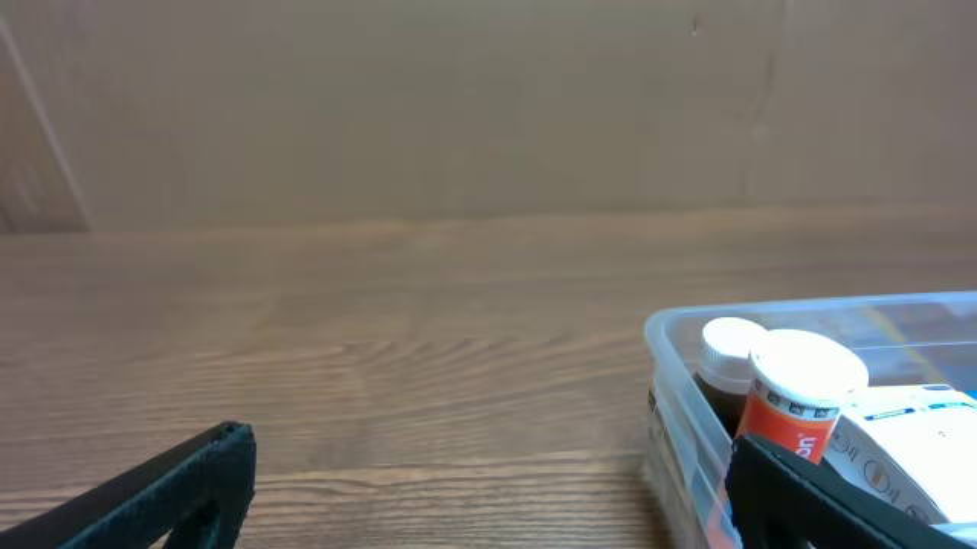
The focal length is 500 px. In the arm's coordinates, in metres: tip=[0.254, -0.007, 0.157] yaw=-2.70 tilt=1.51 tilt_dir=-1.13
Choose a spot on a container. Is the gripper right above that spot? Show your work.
Container: at (907, 333)
Where the gripper would land: below the image
Error right in the image ≈ 0.239 m
Error up in the image ≈ 0.162 m
Image right, in the arm's axes = (cos(yaw), sin(yaw)) = (cos(-2.70), sin(-2.70)) = (-0.904, -0.427)
Image up, in the arm's axes = (-sin(yaw), cos(yaw)) = (0.427, -0.904)
Move = error right × image right + error up × image up = 0.239 × (-0.904, -0.427) + 0.162 × (0.427, -0.904) = (-0.147, -0.249) m
New position = tip + move = (0.254, -0.007) + (-0.147, -0.249) = (0.107, -0.256) m
Distance to move = √((-0.147)² + (-0.249)²) = 0.289 m
Lined up (within 0.02 m)? 0.289 ≥ 0.02, so no
